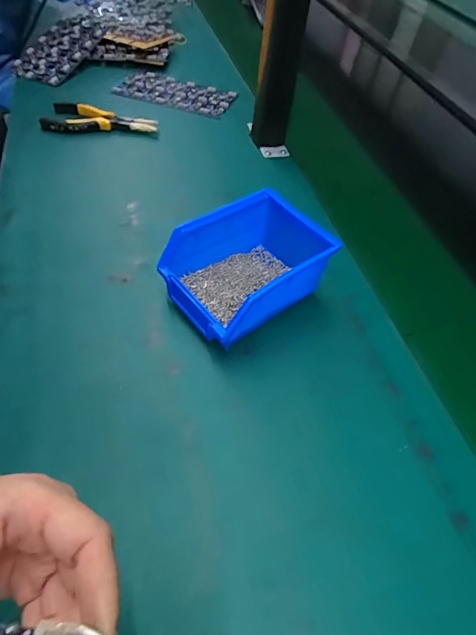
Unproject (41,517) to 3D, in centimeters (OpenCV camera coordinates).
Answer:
(-7.9, 8.0, 17.3)

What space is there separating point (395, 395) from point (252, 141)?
43.8 centimetres

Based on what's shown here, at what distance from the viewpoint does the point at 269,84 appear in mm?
554

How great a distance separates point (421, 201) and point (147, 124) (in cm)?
86.9

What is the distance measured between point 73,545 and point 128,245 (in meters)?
0.335

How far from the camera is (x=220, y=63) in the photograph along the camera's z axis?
879 mm

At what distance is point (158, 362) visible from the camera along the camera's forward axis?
0.373 metres

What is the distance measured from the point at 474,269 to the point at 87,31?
1.095 meters

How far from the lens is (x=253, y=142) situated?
0.611 metres

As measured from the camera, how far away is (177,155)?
59.2 centimetres

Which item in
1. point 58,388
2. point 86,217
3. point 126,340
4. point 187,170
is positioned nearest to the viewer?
point 58,388

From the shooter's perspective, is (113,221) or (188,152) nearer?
(113,221)

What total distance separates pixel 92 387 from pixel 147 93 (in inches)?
21.26

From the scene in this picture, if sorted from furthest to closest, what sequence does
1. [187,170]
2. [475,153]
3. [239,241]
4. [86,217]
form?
[475,153] > [187,170] > [86,217] > [239,241]

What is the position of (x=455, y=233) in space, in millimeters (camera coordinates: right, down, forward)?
(629, -244, 1156)

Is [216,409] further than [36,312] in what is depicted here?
No

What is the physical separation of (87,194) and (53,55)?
355 millimetres

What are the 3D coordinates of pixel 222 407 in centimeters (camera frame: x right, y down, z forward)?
(-1.3, 7.5, 35.3)

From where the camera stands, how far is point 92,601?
15.8 cm

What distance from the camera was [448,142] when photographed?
104.9 cm

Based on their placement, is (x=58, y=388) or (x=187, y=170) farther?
(x=187, y=170)

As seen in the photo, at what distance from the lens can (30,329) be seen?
1.239ft

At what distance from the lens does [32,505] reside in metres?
0.175
